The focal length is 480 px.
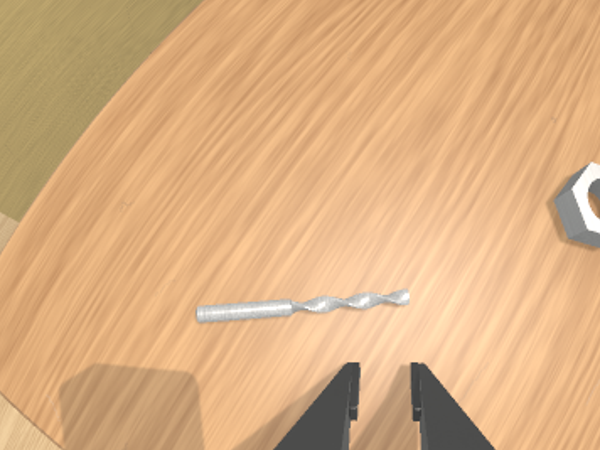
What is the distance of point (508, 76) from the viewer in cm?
16.9

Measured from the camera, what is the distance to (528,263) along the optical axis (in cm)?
14.9

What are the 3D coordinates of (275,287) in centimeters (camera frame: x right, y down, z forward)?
(-0.8, 1.9, 14.8)

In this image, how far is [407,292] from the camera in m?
0.14

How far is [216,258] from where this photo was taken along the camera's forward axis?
15.0 centimetres

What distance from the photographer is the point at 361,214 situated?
15.4 centimetres

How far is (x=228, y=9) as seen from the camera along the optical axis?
0.18 metres

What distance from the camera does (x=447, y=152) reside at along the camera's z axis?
160mm

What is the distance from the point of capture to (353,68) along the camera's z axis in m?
0.17

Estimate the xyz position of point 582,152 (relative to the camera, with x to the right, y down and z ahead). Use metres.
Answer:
(0.106, -0.030, 0.161)

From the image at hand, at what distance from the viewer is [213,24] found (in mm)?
174
